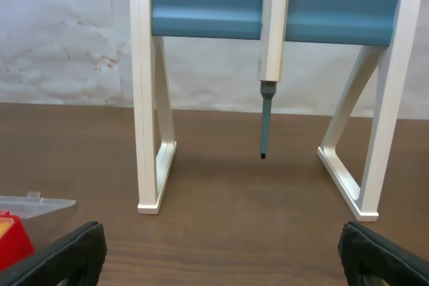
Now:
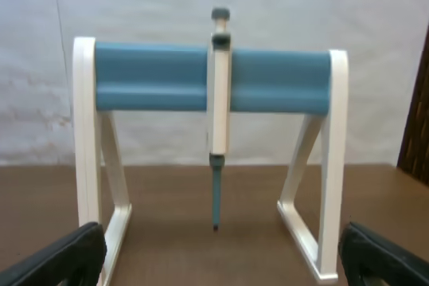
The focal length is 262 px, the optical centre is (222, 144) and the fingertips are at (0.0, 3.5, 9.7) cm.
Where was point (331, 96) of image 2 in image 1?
[397, 25]
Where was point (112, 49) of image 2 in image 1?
out of view
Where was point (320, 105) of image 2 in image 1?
[383, 36]
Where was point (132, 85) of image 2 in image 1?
[187, 10]
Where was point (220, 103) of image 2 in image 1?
[276, 26]
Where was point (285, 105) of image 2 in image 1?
[344, 35]
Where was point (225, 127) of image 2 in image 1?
[280, 54]
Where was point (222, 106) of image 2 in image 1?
[278, 30]
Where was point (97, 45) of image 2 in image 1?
out of view
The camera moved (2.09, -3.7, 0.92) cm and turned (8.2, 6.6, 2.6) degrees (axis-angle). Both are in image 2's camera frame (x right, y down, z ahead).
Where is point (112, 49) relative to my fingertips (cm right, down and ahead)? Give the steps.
Same point in image 1: out of view, so can't triangulate
Estimated depth ≈ 27.1 cm
Right of the camera = (x - centre x) * depth / focal length = (112 - 222) * 27.1 / 262 = -11.4 cm
Down from the camera = (y - centre y) * depth / focal length = (49 - 144) * 27.1 / 262 = -9.8 cm
Offset = (right, down, depth) - fingertips = (-11.4, -9.8, 27.1) - (0.0, 3.5, 9.7) = (-11.4, -13.3, 17.4) cm
Is that point where the fingertips would close? no
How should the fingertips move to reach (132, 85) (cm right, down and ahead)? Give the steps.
Same point in image 1: (187, 10)
Lens distortion: small
Without the rotation = (187, 10) rotated by (-8.2, -6.6, -2.6) degrees = (154, 54)
Parallax in y = 54 - 85 = -31 px
Pixels from centre = 54 - 144 = -90 px
Depth = (focal length * move down - pixels from centre * move ahead) / parallax = (262 * (-3.7) - (-90) * 0.92) / (-31) = (-969.4 - (-82.8)) / (-31) = -886.6 / (-31) = 28.6 cm
Right of the camera = (x - centre x) * depth / focal length = (132 - 222) * 28.6 / 262 = -9.8 cm
Down from the camera = (y - centre y) * depth / focal length = (85 - 144) * 28.6 / 262 = -6.4 cm
Offset = (right, down, depth) - fingertips = (-9.8, -6.4, 28.6) - (0.0, 3.5, 9.7) = (-9.8, -9.9, 18.9) cm
Is that point where the fingertips would close? no
